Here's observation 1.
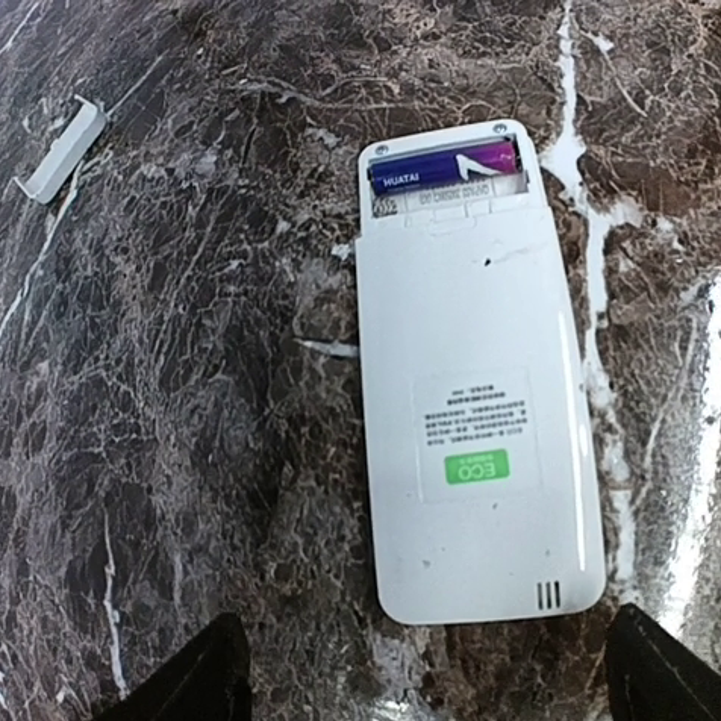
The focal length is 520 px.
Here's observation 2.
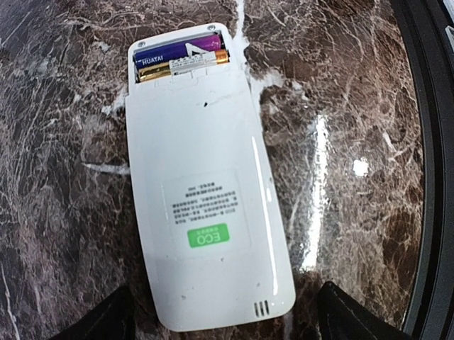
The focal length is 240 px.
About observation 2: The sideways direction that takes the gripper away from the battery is right.
